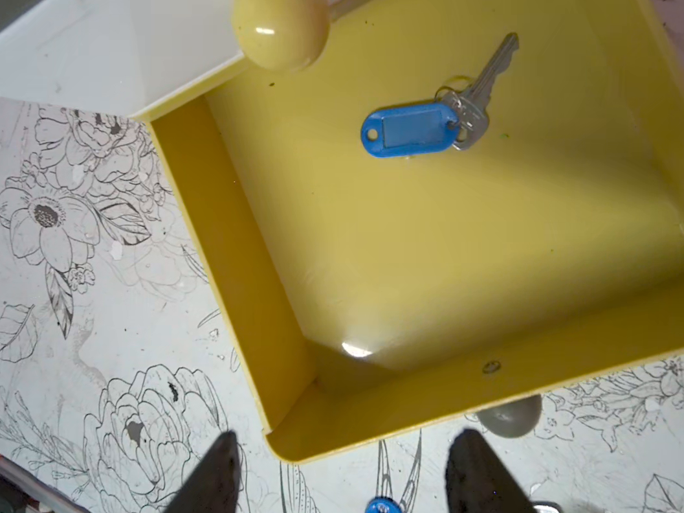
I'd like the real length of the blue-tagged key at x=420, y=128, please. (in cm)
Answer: 4.9 cm
